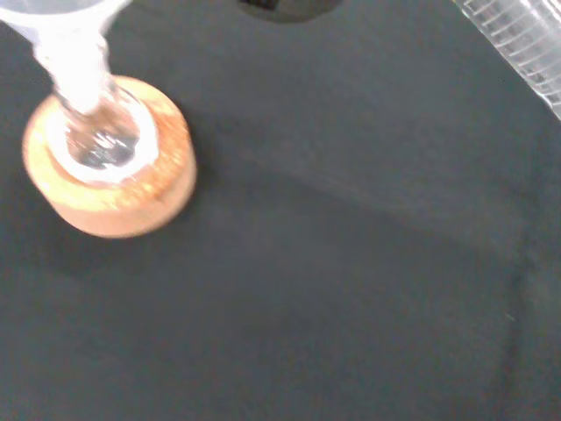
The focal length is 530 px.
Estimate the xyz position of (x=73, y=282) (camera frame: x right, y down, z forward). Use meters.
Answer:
(-0.109, 0.037, 0.280)

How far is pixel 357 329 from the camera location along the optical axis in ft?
0.91

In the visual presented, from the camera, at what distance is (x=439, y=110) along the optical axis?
338 mm

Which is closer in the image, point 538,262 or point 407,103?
point 538,262

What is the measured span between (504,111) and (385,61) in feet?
0.27

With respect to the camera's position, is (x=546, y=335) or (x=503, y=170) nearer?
(x=546, y=335)

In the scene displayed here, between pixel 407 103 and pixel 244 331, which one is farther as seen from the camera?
pixel 407 103

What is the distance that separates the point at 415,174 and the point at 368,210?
0.04 metres

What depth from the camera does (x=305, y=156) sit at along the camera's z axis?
31.9 centimetres

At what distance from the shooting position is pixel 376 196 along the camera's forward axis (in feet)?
1.02

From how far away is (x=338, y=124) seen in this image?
1.083 ft

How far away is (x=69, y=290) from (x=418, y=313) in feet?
0.59

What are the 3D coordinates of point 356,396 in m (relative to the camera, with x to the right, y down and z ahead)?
(0.036, 0.091, 0.264)

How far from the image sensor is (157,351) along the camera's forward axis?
0.27m

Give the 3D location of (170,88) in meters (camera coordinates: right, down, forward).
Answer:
(-0.070, -0.077, 0.335)

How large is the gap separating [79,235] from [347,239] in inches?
5.75

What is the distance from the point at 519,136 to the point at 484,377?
0.494ft

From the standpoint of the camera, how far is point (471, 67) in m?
0.35

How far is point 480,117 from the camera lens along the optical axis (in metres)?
0.34

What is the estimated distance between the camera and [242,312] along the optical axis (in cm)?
27.8

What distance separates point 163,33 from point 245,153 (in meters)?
0.11
